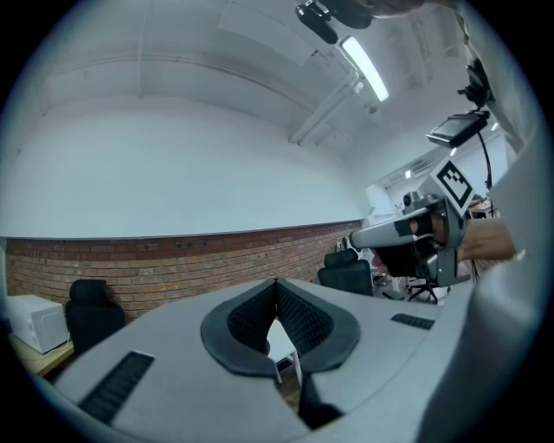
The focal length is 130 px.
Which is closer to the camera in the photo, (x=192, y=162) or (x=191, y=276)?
(x=191, y=276)

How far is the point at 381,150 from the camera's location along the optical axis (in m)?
2.150

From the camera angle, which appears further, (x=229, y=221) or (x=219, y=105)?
(x=219, y=105)

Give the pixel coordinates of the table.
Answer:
(283,342)

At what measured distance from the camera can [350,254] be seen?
1.172m

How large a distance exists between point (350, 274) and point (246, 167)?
1.425 m

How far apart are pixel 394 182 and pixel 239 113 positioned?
6.689 meters

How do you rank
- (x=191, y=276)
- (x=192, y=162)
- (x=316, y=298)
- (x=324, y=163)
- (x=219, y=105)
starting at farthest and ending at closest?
(x=324, y=163) > (x=219, y=105) > (x=192, y=162) > (x=191, y=276) > (x=316, y=298)

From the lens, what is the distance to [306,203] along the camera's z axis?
4.953 ft

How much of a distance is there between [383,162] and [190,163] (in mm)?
3336

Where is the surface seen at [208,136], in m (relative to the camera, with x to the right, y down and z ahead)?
(-0.652, -0.803, 1.062)

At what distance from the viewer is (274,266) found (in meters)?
1.170

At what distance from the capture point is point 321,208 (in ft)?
5.392

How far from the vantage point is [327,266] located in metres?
1.219

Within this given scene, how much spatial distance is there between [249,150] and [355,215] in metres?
2.095

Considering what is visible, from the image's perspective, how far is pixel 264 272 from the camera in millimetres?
1098

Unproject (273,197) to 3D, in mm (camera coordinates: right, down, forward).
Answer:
(-13, -206, 1260)

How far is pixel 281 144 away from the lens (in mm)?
1654
